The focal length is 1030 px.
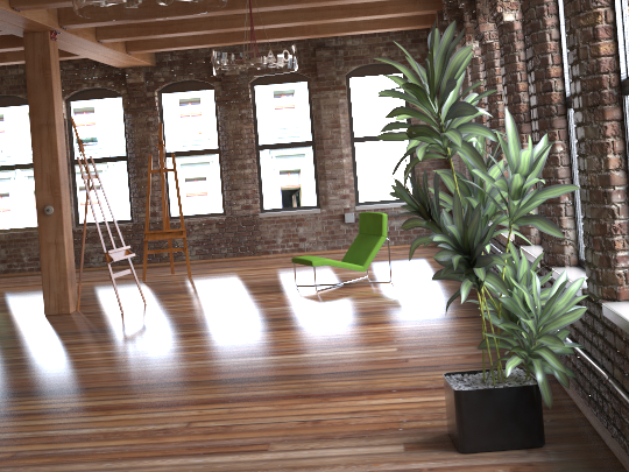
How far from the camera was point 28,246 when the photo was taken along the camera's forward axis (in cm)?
1622

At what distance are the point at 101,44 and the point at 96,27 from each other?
0.31 metres

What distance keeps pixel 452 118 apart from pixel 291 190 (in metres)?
11.2

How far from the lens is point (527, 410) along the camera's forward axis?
5.06 metres

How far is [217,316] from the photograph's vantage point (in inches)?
403

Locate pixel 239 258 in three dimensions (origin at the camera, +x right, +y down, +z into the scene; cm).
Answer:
(-116, 34, 1599)

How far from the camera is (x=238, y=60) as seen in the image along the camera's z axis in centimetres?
917

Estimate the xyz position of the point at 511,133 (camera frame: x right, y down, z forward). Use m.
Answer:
(0.92, -0.48, 4.81)

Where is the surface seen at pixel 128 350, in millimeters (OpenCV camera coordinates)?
(-1553, 948, 8718)

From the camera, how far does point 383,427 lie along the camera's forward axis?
18.7ft

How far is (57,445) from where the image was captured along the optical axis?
583 cm

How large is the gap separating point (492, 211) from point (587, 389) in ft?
3.63

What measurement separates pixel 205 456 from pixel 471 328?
11.9ft

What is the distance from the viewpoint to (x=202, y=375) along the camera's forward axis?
24.4 ft

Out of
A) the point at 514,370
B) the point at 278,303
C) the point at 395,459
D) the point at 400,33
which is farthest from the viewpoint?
the point at 400,33

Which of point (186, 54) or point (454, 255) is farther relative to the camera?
point (186, 54)

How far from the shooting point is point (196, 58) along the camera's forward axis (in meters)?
15.8

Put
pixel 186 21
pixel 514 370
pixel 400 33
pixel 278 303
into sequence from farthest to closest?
pixel 400 33 → pixel 186 21 → pixel 278 303 → pixel 514 370

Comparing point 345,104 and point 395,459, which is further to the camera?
point 345,104

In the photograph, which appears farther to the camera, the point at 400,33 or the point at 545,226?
the point at 400,33

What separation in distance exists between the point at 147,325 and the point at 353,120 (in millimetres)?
6842

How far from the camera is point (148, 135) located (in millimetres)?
15937

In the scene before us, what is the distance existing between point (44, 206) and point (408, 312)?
4.27 m
